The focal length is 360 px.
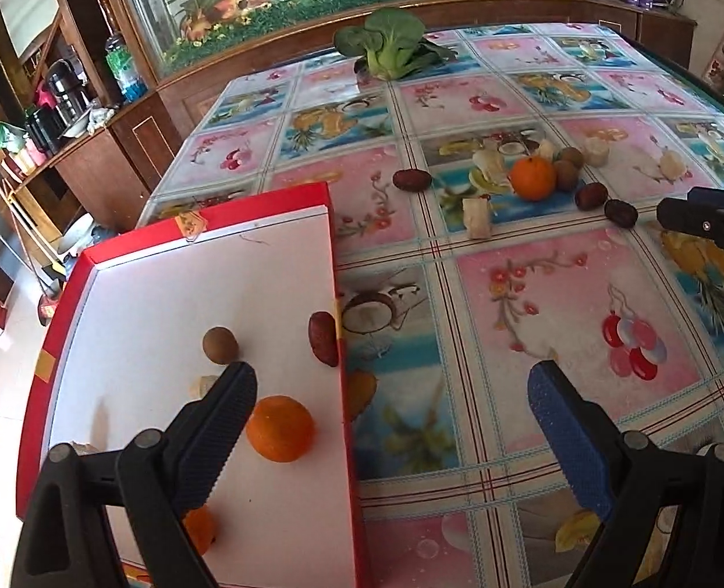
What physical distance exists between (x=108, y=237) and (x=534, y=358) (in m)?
1.666

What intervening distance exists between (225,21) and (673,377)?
1488mm

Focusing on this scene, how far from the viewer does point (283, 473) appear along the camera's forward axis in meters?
0.158

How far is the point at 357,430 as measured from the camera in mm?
170

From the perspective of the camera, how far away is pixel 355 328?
20.7 centimetres

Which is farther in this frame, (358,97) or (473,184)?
(358,97)

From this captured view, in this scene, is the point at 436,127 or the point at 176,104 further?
the point at 176,104

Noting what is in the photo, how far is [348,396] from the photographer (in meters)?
0.175

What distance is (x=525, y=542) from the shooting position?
116 mm

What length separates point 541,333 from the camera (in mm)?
175

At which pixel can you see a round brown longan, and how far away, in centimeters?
(219,344), 19.0 centimeters

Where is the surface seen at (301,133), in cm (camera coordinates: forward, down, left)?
(37.4, -18.0, 7.2)

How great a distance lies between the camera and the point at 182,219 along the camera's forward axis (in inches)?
10.35

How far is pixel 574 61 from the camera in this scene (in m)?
0.378

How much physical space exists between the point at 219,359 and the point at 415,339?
111 mm

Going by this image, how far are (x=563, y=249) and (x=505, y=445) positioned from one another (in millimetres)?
129

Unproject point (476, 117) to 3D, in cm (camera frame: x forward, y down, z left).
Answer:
(31.4, -17.6, -11.3)

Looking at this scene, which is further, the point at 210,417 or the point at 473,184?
the point at 473,184

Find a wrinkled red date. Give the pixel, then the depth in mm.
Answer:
[323, 339], 189 mm
